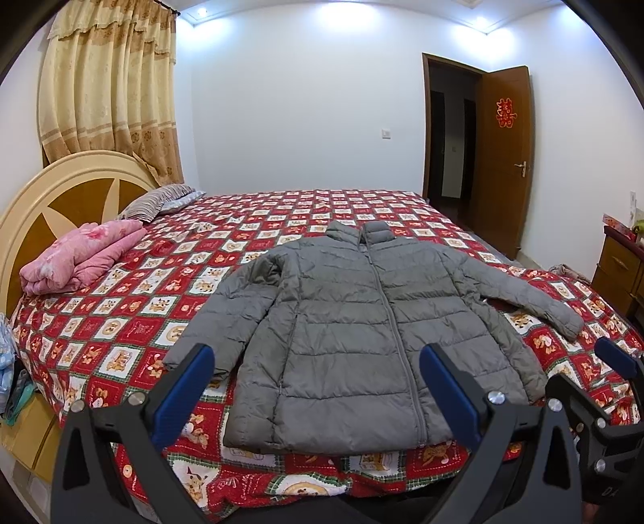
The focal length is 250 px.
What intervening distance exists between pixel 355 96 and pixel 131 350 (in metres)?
2.62

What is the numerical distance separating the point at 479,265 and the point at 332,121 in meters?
2.18

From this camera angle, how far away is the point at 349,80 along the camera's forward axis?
1.88 m

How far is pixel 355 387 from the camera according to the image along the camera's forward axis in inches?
11.94

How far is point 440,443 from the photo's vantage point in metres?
0.25

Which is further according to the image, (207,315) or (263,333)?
(207,315)

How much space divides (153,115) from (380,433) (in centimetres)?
226.9

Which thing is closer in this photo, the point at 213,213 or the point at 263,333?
the point at 263,333

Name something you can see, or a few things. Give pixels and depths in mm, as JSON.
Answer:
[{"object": "bed", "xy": [121, 331], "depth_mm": 399}]

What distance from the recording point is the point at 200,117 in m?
2.06

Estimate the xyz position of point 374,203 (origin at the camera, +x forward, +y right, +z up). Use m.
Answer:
(1.222, 0.310, 0.368)

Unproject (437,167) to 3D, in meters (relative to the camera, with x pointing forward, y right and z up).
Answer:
(3.642, 2.145, 1.863)

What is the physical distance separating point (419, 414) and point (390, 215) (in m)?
0.92

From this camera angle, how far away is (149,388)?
0.955ft

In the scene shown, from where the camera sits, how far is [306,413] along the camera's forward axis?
0.888 feet

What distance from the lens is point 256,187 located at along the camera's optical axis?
246.0 cm

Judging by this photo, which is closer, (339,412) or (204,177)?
(339,412)

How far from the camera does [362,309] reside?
446mm
